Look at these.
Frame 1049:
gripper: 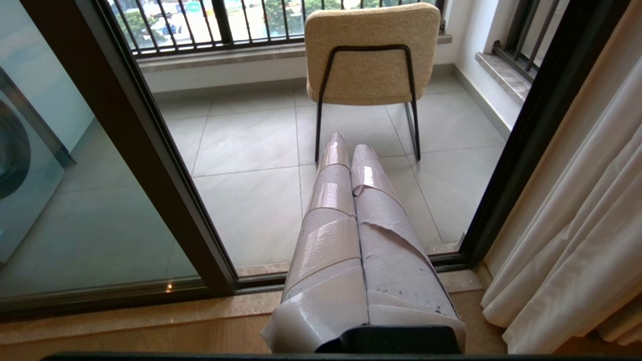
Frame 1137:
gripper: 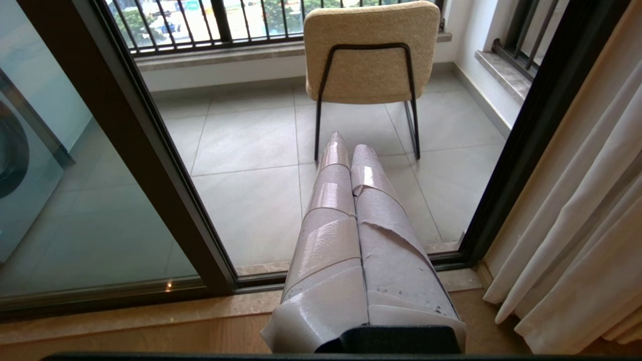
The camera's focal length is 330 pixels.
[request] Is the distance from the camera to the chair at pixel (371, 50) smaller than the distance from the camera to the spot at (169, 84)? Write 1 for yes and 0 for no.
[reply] 1
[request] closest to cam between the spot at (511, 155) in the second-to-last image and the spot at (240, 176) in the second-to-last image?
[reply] spot at (511, 155) in the second-to-last image
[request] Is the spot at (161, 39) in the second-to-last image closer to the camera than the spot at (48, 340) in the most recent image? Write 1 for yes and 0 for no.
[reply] 0
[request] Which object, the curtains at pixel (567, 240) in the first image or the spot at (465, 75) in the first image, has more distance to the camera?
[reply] spot at (465, 75) in the first image
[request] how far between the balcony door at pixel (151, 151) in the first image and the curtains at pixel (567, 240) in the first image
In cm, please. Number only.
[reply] 94.6
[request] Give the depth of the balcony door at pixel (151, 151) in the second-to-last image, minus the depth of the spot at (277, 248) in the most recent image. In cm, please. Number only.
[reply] -67.7
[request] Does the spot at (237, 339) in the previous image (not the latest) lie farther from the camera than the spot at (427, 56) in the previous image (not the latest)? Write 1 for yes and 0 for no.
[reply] 0
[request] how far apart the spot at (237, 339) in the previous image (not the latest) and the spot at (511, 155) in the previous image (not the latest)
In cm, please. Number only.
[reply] 104.3
